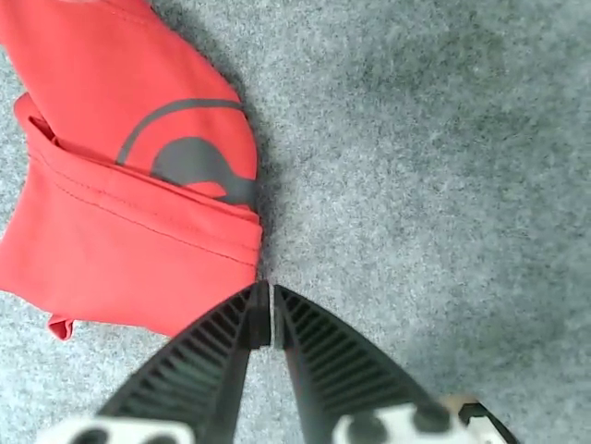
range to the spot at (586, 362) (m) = 0.24
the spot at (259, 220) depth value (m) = 0.19
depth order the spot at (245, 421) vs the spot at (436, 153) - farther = spot at (245, 421)
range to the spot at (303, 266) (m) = 0.24
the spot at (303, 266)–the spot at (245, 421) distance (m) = 0.11
